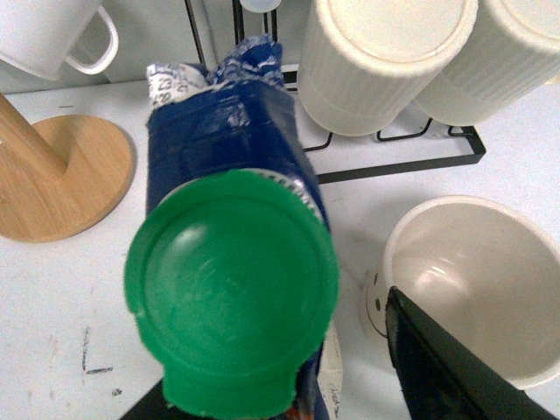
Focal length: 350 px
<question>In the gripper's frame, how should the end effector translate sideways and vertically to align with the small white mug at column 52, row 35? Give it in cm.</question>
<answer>14.0 cm left / 5.9 cm up</answer>
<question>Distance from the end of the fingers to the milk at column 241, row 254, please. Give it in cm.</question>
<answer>5.0 cm</answer>
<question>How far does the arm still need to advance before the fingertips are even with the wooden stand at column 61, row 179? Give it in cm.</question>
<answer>18.3 cm</answer>
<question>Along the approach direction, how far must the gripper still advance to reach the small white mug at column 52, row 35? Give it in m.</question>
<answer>0.149 m</answer>
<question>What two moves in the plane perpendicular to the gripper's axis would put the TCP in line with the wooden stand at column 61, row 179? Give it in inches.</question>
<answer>7.4 in left / 1.9 in down</answer>
